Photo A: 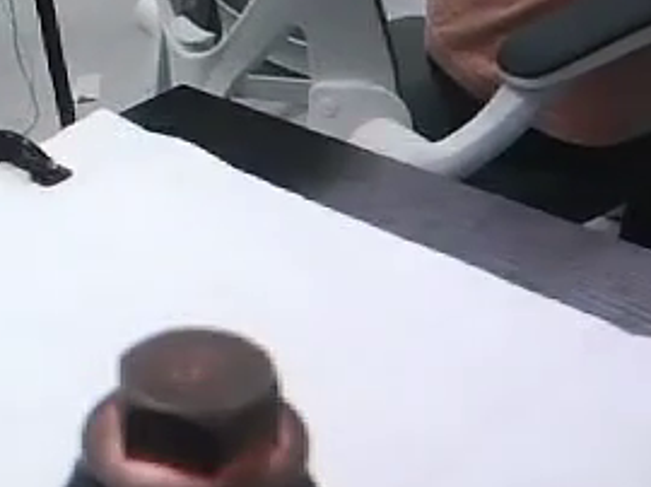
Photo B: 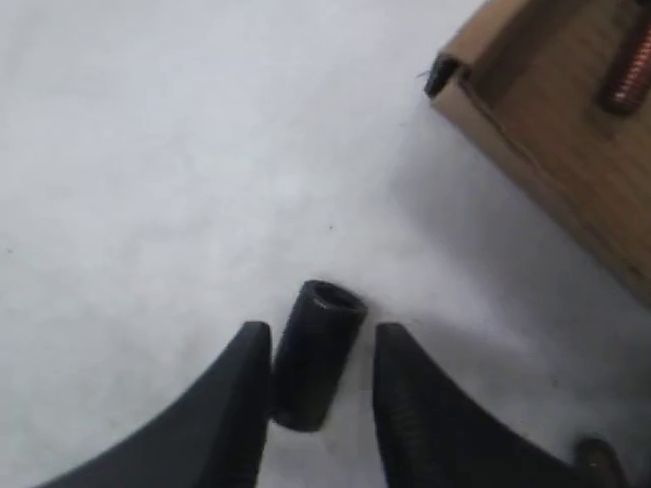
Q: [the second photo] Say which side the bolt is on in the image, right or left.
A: right
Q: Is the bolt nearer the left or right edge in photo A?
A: left
